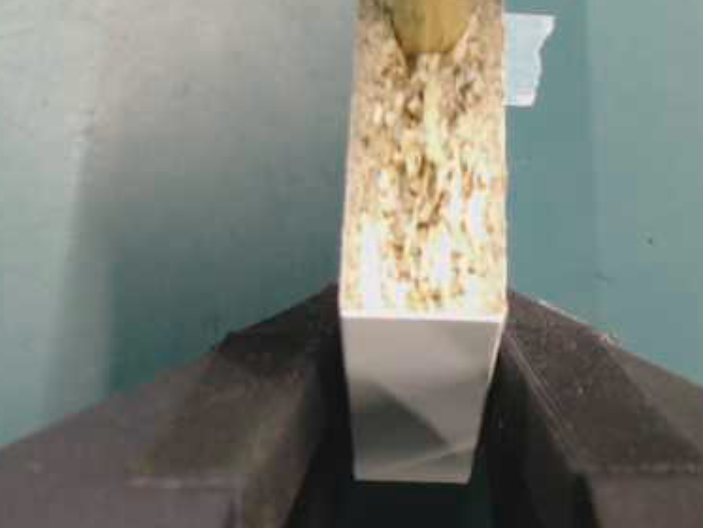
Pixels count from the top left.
how far away is the surface at <36, 14> from the camera in this shot
Report lengths in m. Just the number.
0.182
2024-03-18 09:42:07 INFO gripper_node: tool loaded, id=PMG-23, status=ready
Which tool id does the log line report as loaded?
PMG-23
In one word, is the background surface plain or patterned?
Plain
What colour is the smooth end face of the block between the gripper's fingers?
It is white or pale grey.
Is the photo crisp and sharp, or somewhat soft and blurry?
The photo is somewhat soft and blurry.
For this photo, is the wooden board located at <426, 197> or the surface at <626, 310> closer to the camera?
wooden board located at <426, 197>
